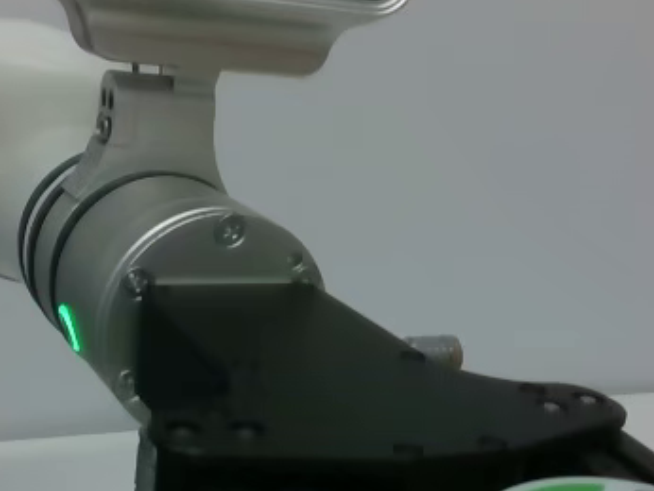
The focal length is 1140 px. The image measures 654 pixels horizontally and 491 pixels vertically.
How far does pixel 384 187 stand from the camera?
2.422 feet

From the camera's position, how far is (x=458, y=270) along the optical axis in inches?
29.96

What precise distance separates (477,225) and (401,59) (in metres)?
0.120

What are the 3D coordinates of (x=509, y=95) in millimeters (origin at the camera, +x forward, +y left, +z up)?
(735, -114, 94)

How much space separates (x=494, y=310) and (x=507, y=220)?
6.3 cm

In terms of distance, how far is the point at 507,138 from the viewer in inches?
29.21

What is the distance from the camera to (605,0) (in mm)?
728

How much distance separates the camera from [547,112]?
29.18 inches

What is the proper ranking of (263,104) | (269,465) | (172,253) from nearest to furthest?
(269,465), (172,253), (263,104)

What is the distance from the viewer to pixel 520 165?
2.454ft

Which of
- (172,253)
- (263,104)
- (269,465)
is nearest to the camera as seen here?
(269,465)

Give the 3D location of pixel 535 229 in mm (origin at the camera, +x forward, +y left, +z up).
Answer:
(762, -137, 10)

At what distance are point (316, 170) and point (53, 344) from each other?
0.664ft

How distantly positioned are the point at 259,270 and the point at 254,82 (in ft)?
1.505

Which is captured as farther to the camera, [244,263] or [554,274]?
[554,274]

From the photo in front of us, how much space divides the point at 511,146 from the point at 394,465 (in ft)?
1.938

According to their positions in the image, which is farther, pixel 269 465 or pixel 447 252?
pixel 447 252

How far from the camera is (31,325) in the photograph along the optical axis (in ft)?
2.374

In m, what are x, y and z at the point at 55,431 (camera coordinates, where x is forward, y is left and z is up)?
(0.744, 0.179, -0.123)

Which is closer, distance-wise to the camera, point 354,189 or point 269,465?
point 269,465

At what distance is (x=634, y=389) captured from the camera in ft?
2.636

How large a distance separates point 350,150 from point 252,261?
47.0 centimetres

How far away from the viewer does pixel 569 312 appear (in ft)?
2.563
